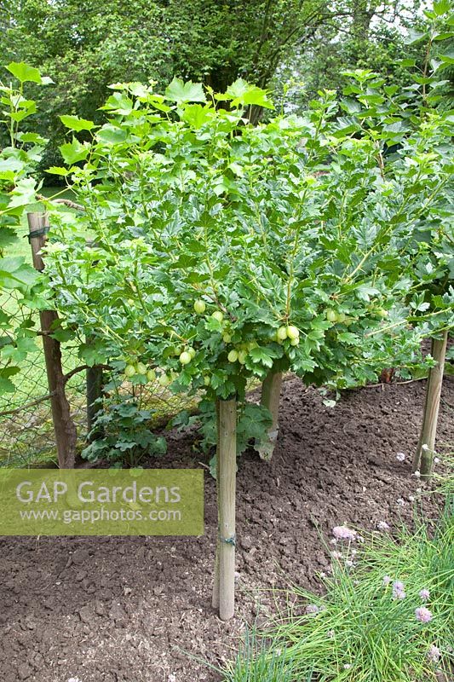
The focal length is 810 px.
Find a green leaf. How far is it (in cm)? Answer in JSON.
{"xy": [247, 95], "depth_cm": 232.5}
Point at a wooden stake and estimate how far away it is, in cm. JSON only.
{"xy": [53, 356], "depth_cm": 345.2}
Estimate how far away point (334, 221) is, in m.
2.44
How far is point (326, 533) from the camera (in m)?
3.36
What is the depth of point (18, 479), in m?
3.69
